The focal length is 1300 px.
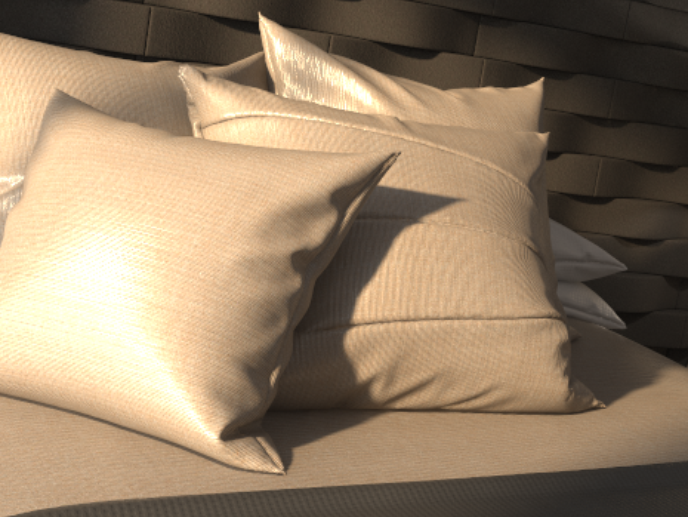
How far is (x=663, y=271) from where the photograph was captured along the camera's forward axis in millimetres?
3428

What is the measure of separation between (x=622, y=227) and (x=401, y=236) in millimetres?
1615

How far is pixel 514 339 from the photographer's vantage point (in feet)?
6.09

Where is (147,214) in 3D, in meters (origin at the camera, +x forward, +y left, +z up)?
(1.64, 0.24, 0.06)

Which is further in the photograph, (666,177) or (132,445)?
(666,177)

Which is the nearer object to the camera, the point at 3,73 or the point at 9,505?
the point at 9,505

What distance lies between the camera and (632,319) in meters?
3.44

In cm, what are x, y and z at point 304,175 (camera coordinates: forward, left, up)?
(168, 5, 11)

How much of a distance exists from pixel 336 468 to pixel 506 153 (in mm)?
667

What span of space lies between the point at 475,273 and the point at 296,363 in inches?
11.6

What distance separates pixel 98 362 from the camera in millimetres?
1583

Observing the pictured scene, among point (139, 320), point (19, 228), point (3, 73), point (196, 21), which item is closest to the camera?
point (139, 320)

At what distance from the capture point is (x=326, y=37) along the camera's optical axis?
2.78 m

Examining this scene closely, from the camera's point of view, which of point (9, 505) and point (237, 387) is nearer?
point (9, 505)

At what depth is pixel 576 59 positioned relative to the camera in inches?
123

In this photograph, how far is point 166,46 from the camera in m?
2.63

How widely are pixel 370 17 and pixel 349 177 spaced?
122cm

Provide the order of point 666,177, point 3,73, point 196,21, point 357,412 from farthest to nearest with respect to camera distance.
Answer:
point 666,177, point 196,21, point 3,73, point 357,412

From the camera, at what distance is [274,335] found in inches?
64.1

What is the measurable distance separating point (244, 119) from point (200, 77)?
113 millimetres

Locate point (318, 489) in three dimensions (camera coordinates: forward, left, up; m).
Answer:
(1.45, 0.03, -0.25)

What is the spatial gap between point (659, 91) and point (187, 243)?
2000mm

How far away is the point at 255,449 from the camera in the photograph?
5.14 ft
